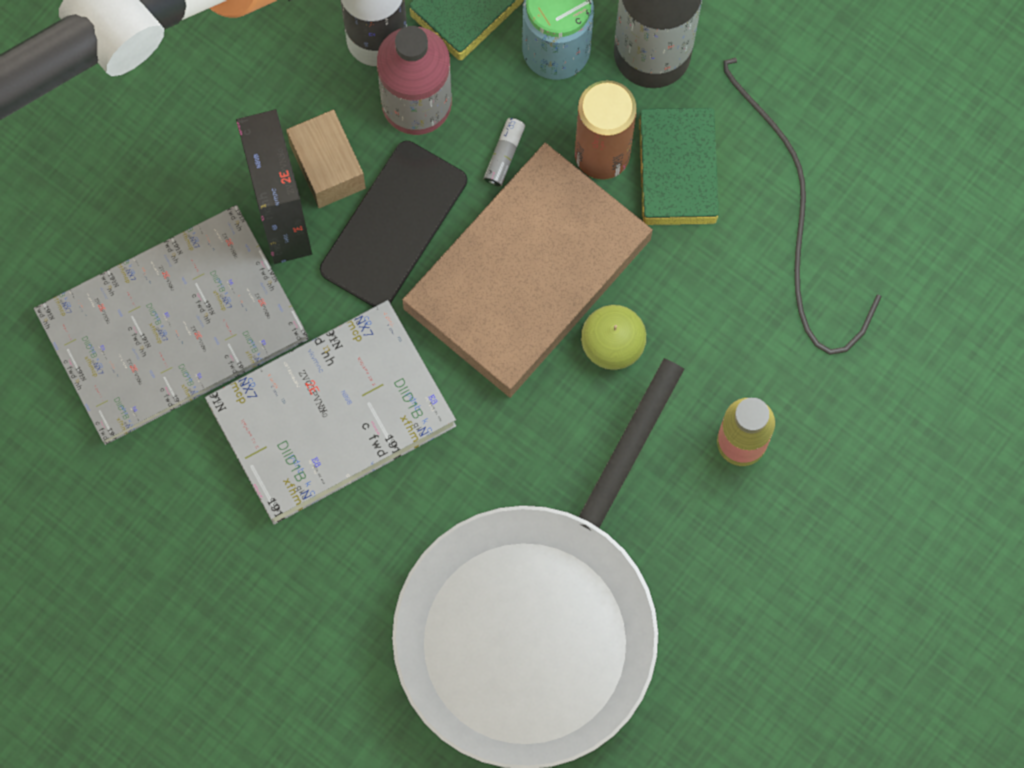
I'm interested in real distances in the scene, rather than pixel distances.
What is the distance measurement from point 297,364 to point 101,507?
0.226m

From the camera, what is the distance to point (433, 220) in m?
2.553

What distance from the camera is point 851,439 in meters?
2.509

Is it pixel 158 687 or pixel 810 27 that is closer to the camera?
pixel 158 687

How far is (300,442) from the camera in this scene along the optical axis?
8.135 ft

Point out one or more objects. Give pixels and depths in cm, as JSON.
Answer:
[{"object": "book", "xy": [331, 412], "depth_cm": 248.7}, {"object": "bottle", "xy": [414, 80], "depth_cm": 246.7}]

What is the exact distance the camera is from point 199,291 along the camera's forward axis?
252.7cm

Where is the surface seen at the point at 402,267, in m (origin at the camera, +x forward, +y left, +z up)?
(2.541, 0.104, 0.111)

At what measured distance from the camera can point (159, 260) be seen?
8.316 ft

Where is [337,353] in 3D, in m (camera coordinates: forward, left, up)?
(2.501, 0.163, 0.029)

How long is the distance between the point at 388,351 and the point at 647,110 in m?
0.343

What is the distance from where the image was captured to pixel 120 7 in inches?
85.06

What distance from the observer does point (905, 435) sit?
2511 millimetres

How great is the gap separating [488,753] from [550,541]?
0.681 ft

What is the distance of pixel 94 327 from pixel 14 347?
0.080 m

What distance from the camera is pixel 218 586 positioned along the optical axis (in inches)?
97.31
